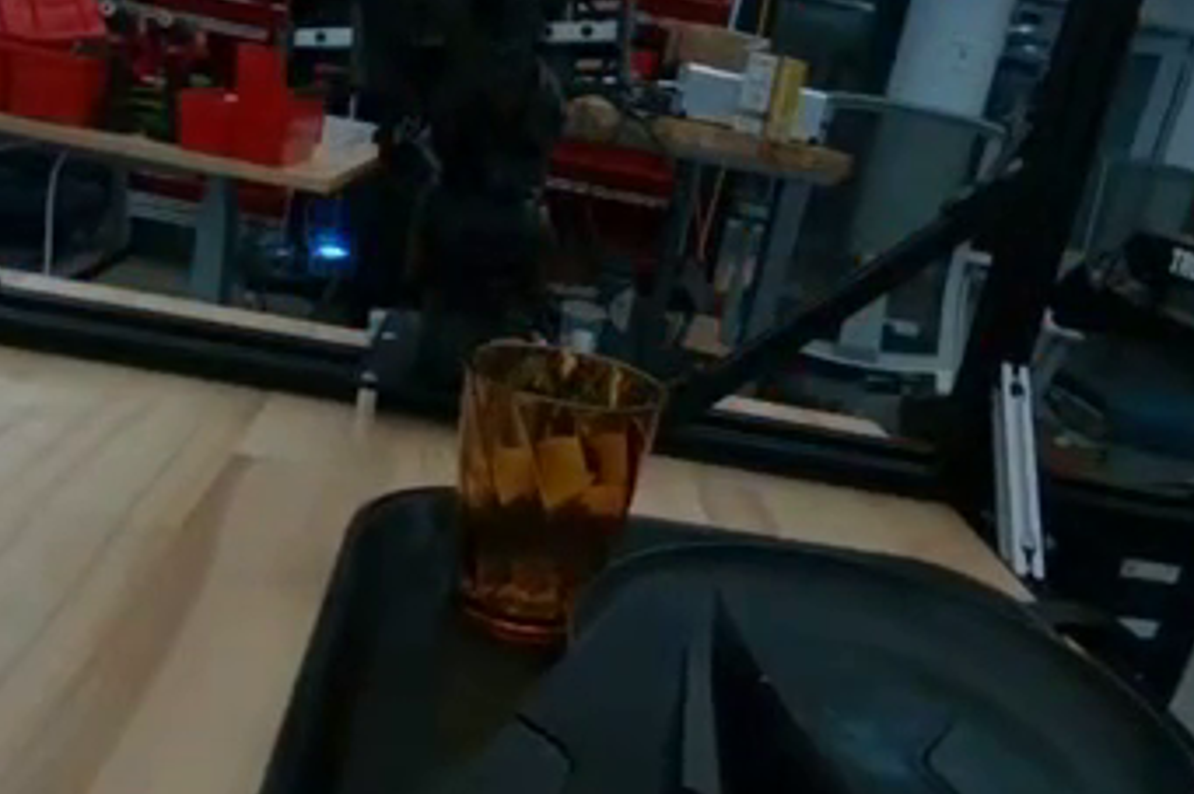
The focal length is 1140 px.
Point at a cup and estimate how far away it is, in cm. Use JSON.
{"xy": [558, 407], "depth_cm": 45.3}
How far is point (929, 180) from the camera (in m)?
2.588
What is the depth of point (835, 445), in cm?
81.2
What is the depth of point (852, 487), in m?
0.787
